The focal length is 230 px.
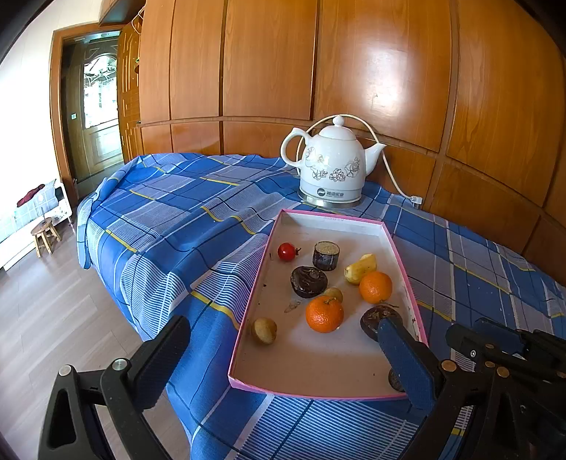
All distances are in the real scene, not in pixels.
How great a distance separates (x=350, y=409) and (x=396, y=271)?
192 millimetres

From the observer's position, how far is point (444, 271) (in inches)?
12.46

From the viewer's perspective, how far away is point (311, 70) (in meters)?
0.534

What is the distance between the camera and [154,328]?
239mm

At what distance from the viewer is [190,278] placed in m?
0.267

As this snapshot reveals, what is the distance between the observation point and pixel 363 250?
342mm

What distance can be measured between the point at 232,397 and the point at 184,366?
63 mm

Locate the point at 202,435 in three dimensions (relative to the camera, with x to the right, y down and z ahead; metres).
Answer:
(-0.071, 0.173, 0.121)

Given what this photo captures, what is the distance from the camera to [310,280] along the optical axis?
0.251 meters

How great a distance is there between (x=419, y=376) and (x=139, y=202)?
0.613 m

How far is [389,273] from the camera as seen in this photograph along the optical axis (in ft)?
0.963

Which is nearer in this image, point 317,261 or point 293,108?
point 317,261

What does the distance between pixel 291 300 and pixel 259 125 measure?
643 millimetres

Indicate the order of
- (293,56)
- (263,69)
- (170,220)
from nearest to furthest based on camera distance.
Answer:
1. (170,220)
2. (293,56)
3. (263,69)

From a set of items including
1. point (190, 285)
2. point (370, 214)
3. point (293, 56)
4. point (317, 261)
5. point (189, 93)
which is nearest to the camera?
point (190, 285)

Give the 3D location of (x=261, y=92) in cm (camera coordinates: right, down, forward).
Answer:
(-7.0, -45.7, 64.6)

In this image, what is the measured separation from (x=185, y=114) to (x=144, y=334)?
3.058 feet

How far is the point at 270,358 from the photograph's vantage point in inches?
7.42

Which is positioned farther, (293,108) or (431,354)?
(293,108)

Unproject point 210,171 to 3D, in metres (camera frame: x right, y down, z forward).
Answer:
(-0.232, -0.191, 0.680)

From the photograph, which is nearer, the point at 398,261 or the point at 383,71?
the point at 398,261

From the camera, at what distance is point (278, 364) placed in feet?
0.602

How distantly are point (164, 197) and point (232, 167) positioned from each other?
0.867ft
